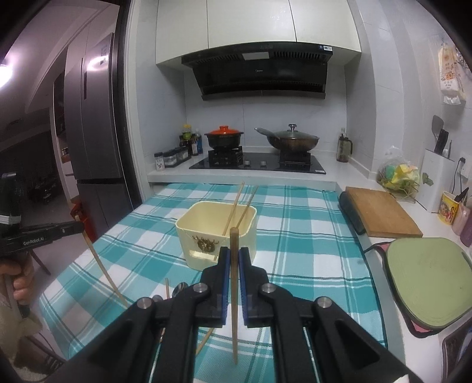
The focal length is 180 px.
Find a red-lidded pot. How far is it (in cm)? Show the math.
Position in the image: (224, 137)
Edge pixels: (207, 138), (241, 136)
Size in pixels = √((241 − 207)² + (138 − 136)²) = 34 px
Actual size ≈ 20.7 cm
Distance from the camera = focal length × actual size ÷ size in pixels = 180 × 20.7 ÷ 34 = 109.6 cm
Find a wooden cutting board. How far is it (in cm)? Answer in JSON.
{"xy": [380, 214], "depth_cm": 42.1}
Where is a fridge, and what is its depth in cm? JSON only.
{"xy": [91, 133], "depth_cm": 92.0}
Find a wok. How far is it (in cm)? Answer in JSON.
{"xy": [290, 141], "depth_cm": 88.3}
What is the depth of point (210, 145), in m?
1.10
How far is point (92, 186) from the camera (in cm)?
115.0
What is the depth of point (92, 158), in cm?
102.2
